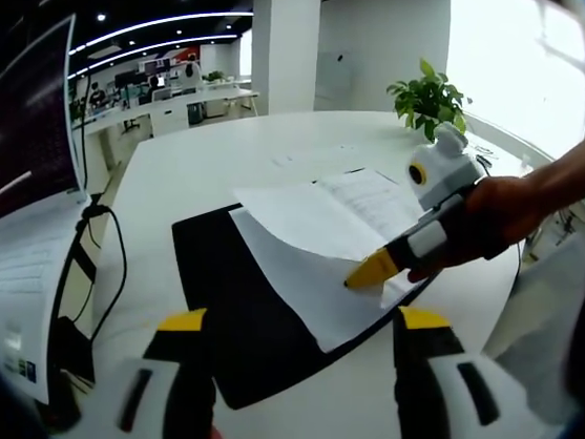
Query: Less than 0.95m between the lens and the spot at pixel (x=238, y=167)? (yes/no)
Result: Yes.
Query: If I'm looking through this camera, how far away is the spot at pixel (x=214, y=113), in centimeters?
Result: Approx. 425.0cm.
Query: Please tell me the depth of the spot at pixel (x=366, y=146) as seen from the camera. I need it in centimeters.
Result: Approx. 70.6cm.
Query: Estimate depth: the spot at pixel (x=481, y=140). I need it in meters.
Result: Approx. 1.212m.
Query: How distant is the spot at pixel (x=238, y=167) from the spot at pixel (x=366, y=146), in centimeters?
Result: Approx. 43.9cm.
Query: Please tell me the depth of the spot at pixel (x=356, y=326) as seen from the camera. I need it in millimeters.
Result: Approx. 226mm.
